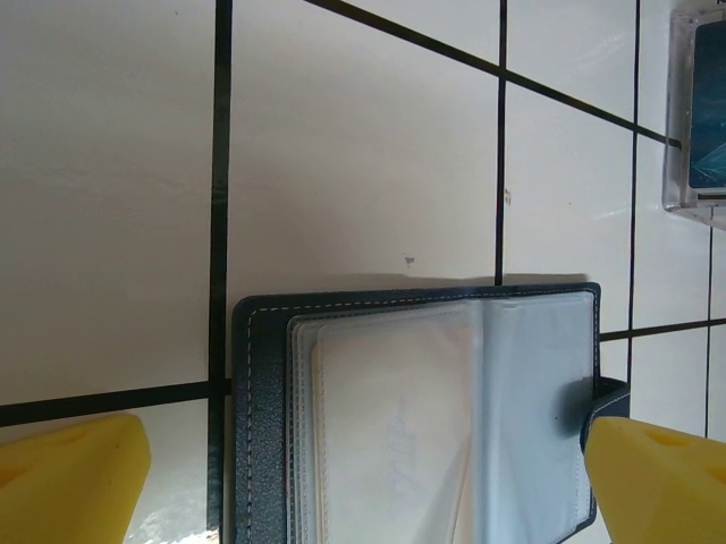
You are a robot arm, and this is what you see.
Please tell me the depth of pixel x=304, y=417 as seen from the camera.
about 10.8 centimeters
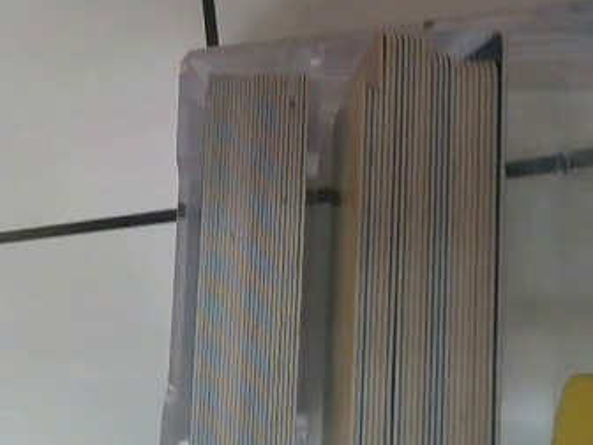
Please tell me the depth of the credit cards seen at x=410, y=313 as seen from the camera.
about 12.6 centimeters
